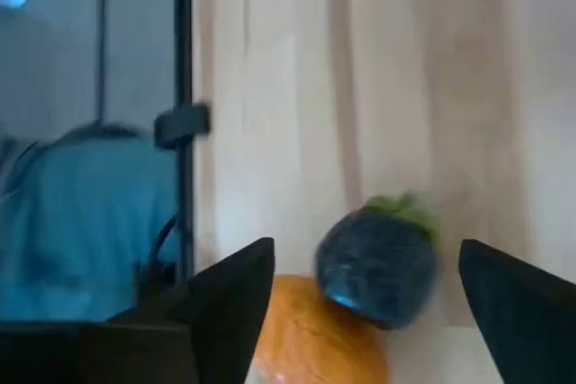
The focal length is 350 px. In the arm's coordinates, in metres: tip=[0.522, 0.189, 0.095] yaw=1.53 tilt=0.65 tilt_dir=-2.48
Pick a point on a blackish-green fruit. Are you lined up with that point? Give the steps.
Blackish-green fruit: at (374, 266)
Spot straight below the gripper: (406, 248)
Error right in the picture ≈ -0.012 m
Error up in the picture ≈ -0.007 m
Picture right, in the arm's axes = (cos(yaw), sin(yaw)) = (cos(1.53), sin(1.53)) = (0.041, 0.999)
Picture up, in the arm's axes = (-sin(yaw), cos(yaw)) = (-0.999, 0.041)
Move = error right × picture right + error up × picture up = -0.012 × (0.041, 0.999) + (-0.007) × (-0.999, 0.041) = (0.007, -0.012) m
Target = tip + move = (0.522, 0.189) + (0.007, -0.012) = (0.529, 0.177) m
Distance to move = √(0.007² + (-0.012)²) = 0.014 m
Lined up (within 0.02 m)? 0.014 < 0.02, so yes
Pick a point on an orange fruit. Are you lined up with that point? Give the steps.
Orange fruit: at (313, 341)
Spot straight below the gripper: (406, 248)
Error right in the picture ≈ -0.043 m
Error up in the picture ≈ -0.044 m
Picture right, in the arm's axes = (cos(yaw), sin(yaw)) = (cos(1.53), sin(1.53)) = (0.041, 0.999)
Picture up, in the arm's axes = (-sin(yaw), cos(yaw)) = (-0.999, 0.041)
Move = error right × picture right + error up × picture up = -0.043 × (0.041, 0.999) + (-0.044) × (-0.999, 0.041) = (0.042, -0.045) m
Target = tip + move = (0.522, 0.189) + (0.042, -0.045) = (0.564, 0.144) m
Distance to move = √(0.042² + (-0.045)²) = 0.062 m
Lined up (within 0.02 m)? 0.062 ≥ 0.02, so no
